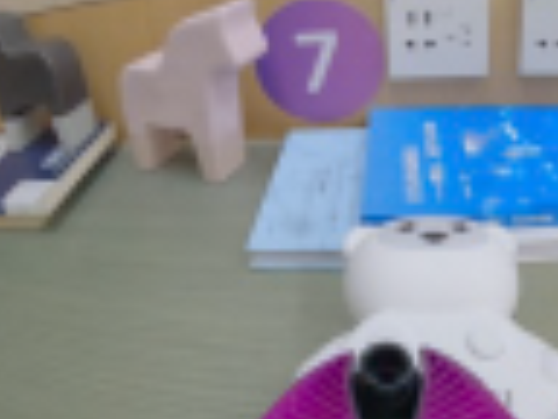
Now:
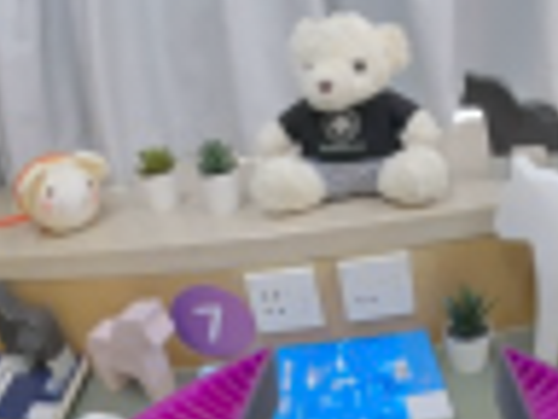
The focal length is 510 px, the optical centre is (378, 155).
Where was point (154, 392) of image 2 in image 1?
[212, 161]
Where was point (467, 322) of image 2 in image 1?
out of view
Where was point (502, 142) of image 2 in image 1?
out of view
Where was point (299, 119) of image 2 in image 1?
out of view
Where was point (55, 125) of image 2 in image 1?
out of view
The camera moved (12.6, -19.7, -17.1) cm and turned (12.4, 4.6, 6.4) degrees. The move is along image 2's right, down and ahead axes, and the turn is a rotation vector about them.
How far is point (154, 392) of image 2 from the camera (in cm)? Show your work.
In image 1: (212, 161)
Lens distortion: too large to triangulate
Estimated depth ≈ 56.0 cm
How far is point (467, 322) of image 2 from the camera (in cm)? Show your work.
In image 1: out of view, so can't triangulate
Estimated depth ≈ 59.1 cm
